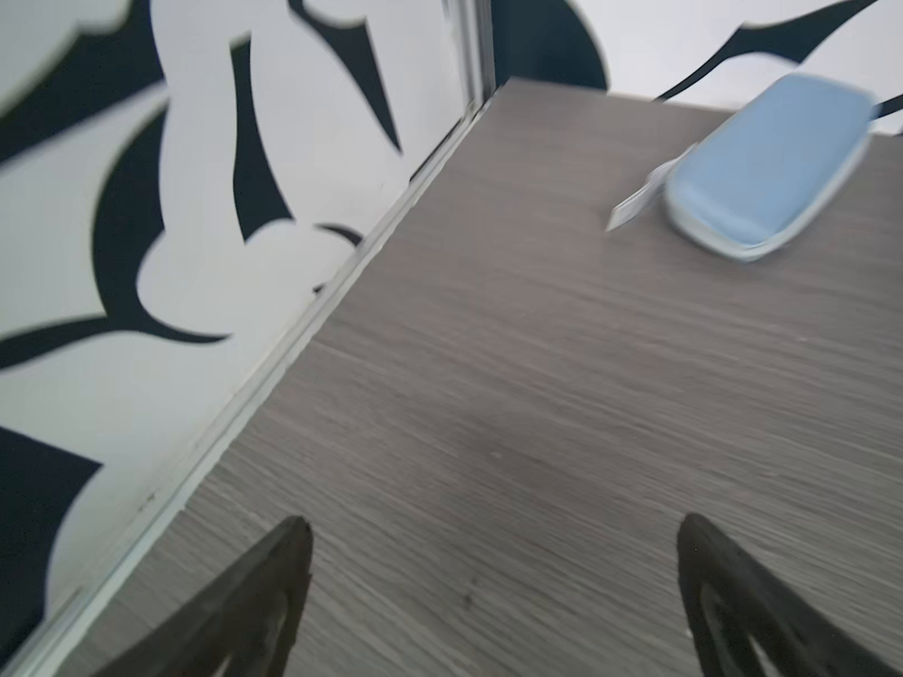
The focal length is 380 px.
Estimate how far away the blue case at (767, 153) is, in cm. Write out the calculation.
Actual size: about 9.1 cm
Edges: (736, 113), (816, 215)
Size in pixels = sqrt((816 - 736)^2 + (215 - 113)^2) = 130 px
Depth = focal length * actual size / size in pixels = 380 * 9.1 / 130 = 26.6 cm
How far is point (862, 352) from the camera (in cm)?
21.3
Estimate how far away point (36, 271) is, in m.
0.17
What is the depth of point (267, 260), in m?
0.28
